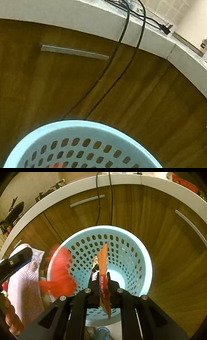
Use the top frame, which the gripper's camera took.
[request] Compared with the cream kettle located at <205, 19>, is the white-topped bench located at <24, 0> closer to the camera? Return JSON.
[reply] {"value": true}
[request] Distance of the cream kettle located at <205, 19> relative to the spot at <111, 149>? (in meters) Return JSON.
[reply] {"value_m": 0.627}
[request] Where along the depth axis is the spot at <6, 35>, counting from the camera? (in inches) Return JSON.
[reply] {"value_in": 10.3}
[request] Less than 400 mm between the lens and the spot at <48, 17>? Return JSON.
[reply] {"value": true}
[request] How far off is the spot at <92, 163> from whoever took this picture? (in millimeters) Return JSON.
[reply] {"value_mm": 343}
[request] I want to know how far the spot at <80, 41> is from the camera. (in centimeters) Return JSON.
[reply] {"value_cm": 34.3}
